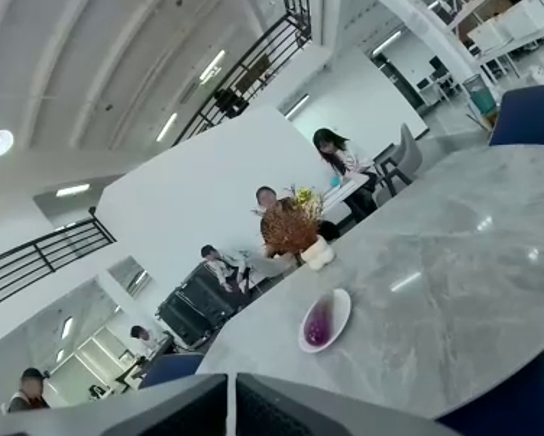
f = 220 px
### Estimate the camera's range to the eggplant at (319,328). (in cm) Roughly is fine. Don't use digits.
Fifty-five centimetres.

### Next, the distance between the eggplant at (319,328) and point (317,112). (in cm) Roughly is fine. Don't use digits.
Seven hundred fifty-five centimetres.

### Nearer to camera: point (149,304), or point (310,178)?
Point (310,178).

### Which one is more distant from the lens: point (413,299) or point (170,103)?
Point (170,103).

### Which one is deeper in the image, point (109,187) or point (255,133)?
Point (109,187).

